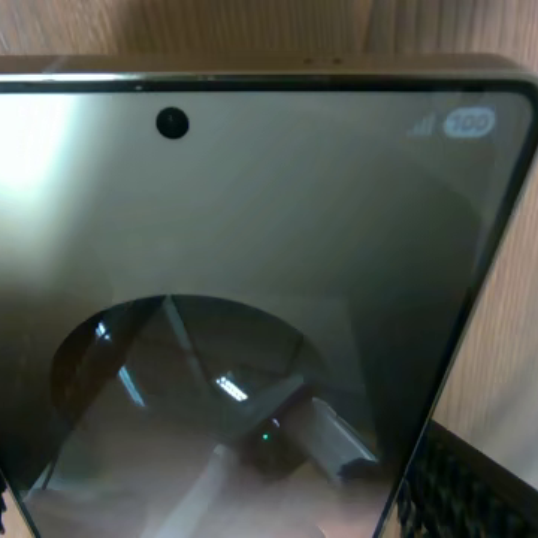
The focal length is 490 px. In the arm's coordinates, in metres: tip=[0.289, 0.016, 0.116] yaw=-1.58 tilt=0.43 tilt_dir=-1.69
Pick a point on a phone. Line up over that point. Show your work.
Phone: at (193, 232)
Spot straight below the gripper: (206, 441)
Offset right in the picture ≈ -0.004 m
Offset up in the picture ≈ 0.048 m
Picture right, in the arm's axes = (cos(yaw), sin(yaw)) = (cos(-1.58), sin(-1.58)) = (-0.009, -1.000)
Picture up, in the arm's axes = (-sin(yaw), cos(yaw)) = (1.000, -0.009)
Move = offset right * picture right + offset up * picture up = -0.004 * (-0.009, -1.000) + 0.048 * (1.000, -0.009) = (0.048, 0.004) m
Goal = tip + move = (0.289, 0.016) + (0.048, 0.004) = (0.337, 0.020) m
Length of the move = sqrt(0.048^2 + 0.004^2) = 0.048 m
Lined up already (within 0.02 m)? 0.048 >= 0.02, so no
